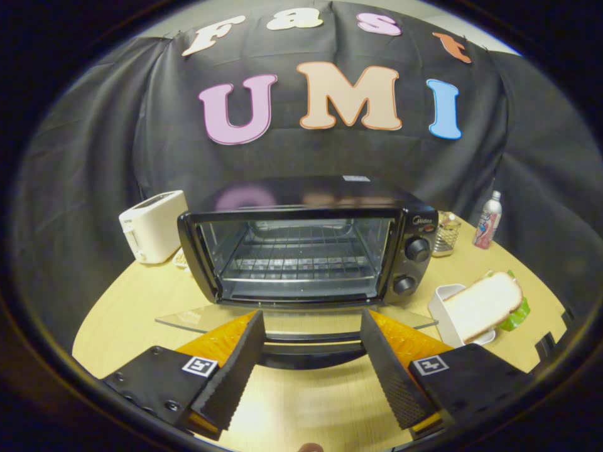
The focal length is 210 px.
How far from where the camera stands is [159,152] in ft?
2.059

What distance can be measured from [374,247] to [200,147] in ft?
2.261

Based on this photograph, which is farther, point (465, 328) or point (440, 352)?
point (465, 328)

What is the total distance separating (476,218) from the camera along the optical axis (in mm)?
730

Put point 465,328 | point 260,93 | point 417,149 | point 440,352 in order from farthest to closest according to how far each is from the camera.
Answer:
point 417,149, point 260,93, point 465,328, point 440,352

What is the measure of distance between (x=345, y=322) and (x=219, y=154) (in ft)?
2.258

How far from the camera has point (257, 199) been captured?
25.2cm

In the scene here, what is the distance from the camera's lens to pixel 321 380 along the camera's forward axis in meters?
0.189

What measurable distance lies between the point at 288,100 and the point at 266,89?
9.1 centimetres

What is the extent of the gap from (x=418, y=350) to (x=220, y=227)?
305mm

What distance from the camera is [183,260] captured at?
42.0cm

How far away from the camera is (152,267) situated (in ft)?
1.399

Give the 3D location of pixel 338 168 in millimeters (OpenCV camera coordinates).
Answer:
(122, -226, 671)

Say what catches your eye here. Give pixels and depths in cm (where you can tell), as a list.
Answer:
- small white tray (438, 300): 24.9 cm
- toaster oven (301, 242): 42.6 cm
- desk (119, 314)

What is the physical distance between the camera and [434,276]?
0.357 meters

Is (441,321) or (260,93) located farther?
(260,93)

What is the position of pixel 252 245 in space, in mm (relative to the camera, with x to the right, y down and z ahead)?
(-103, 47, 422)

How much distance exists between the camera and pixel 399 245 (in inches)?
9.04
